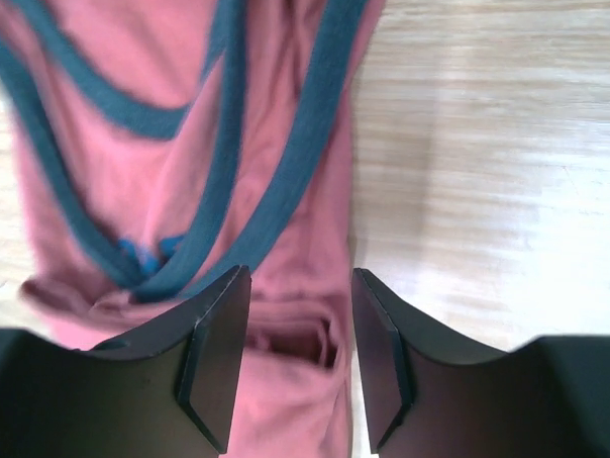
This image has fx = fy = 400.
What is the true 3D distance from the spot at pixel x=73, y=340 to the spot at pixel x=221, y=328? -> 153 mm.
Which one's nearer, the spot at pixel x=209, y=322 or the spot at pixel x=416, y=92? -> The spot at pixel x=209, y=322.
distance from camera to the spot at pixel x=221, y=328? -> 103 mm.
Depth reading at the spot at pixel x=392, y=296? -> 111 mm.
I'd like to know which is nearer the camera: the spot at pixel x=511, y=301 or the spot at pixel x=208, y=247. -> The spot at pixel x=511, y=301.
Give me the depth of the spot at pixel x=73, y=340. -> 211 mm.
